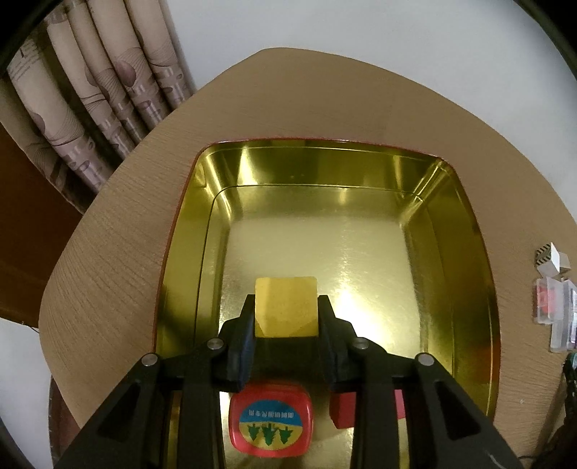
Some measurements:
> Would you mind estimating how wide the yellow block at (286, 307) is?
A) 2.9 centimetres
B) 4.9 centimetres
A
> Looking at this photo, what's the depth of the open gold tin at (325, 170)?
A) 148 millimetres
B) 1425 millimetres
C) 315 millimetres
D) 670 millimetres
A
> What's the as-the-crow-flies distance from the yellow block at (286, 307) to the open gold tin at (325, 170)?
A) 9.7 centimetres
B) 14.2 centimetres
A
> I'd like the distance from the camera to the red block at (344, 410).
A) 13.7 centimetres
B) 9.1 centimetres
B
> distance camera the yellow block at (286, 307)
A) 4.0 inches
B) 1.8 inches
A
